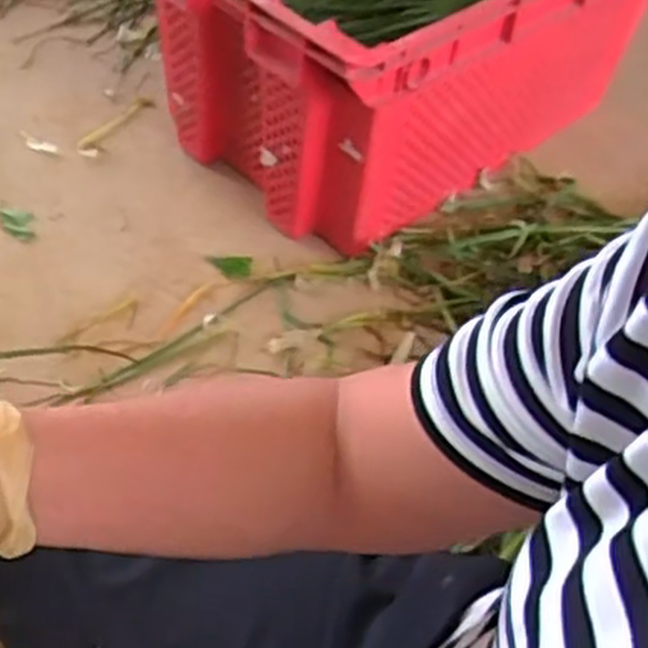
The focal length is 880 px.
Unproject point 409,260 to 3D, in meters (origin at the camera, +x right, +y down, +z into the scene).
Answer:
(0.100, -0.075, 1.047)

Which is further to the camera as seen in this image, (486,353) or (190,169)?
(190,169)

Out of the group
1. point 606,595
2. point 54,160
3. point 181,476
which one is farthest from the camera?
point 54,160

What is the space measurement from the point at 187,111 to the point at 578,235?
1.630ft

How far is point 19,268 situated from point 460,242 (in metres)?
0.518

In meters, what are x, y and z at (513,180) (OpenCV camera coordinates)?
(0.248, -0.189, 1.170)

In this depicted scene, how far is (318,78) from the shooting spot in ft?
2.802

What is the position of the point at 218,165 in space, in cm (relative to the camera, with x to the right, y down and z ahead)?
(-13.7, -20.6, 112.5)

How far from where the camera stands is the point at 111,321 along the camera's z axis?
969mm

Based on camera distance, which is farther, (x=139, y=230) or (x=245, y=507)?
(x=139, y=230)

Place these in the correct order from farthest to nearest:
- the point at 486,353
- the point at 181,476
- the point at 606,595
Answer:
1. the point at 181,476
2. the point at 486,353
3. the point at 606,595

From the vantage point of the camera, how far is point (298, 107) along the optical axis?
905 millimetres

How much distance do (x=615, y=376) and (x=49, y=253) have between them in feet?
2.793

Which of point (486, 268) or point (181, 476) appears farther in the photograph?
point (486, 268)

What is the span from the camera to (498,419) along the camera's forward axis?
0.333 metres

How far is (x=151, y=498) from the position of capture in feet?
1.221

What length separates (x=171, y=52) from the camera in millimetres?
1042

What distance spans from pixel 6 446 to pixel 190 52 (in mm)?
762

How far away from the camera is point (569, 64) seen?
1139 mm

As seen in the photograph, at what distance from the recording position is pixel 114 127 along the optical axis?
119.3 centimetres

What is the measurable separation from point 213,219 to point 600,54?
0.558m

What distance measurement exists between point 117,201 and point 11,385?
0.303 metres

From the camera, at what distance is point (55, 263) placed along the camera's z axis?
1006 millimetres
